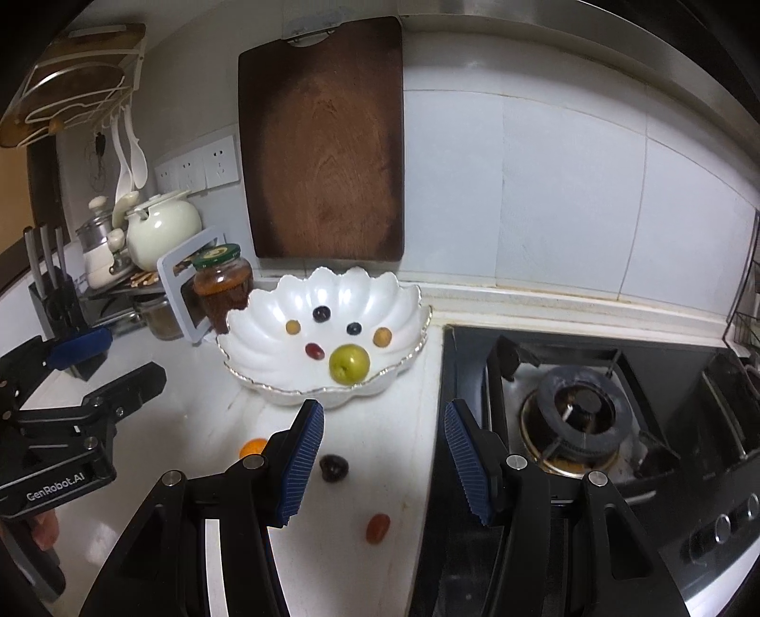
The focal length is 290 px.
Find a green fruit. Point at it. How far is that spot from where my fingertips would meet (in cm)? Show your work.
Where the fingertips would meet: at (386, 407), depth ≈ 12.9 cm
Green fruit: at (349, 360), depth ≈ 33.1 cm
Ahead = object depth - fingertip depth = 33.1 - 12.9 = 20.2 cm
Right of the fingertips ≈ -4.0 cm
Down from the fingertips ≈ 0.2 cm
Straight-line distance = sqrt(ahead^2 + right^2 + down^2) = sqrt(20.2^2 + (-4.0)^2 + 0.2^2) = 20.6 cm
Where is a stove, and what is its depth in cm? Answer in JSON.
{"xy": [621, 416], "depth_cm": 22.3}
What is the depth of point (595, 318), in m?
0.437
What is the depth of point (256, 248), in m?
0.484
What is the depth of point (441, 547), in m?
0.190
